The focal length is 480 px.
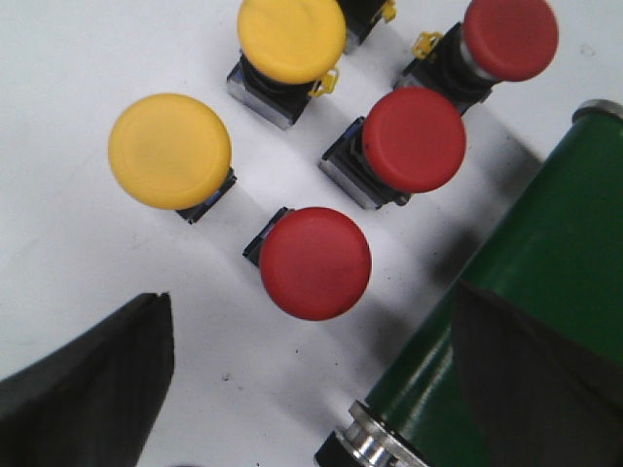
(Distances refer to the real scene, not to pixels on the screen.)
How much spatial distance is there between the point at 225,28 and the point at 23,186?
0.387ft

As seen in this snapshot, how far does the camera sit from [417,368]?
0.563 feet

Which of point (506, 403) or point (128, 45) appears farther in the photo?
point (128, 45)

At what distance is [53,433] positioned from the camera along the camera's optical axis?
0.218 ft

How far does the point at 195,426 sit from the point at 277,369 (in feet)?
0.146

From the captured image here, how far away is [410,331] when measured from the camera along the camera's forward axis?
0.791 feet

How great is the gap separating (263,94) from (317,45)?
4.6 centimetres

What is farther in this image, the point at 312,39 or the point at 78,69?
the point at 78,69

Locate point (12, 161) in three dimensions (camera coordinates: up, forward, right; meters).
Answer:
(0.022, 0.214, -0.133)

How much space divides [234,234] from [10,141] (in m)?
0.107

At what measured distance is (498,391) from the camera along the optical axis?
0.312 feet

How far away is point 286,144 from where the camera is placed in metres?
0.236

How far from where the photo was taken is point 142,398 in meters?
0.095

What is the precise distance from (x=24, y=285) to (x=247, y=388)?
0.109 m

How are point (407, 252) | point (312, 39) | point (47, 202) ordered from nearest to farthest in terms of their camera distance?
1. point (312, 39)
2. point (47, 202)
3. point (407, 252)

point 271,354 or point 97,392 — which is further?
point 271,354

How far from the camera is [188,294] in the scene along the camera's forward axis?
0.223 m

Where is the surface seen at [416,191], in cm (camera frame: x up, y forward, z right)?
(0.7, 17.1, 3.7)

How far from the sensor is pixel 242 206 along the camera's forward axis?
0.757ft

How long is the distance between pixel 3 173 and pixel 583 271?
244 mm

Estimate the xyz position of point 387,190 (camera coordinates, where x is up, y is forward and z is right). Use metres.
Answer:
(0.009, 0.205, 0.032)

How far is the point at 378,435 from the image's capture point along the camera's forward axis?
16.4cm

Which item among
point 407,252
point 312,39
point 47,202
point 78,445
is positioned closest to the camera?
point 78,445
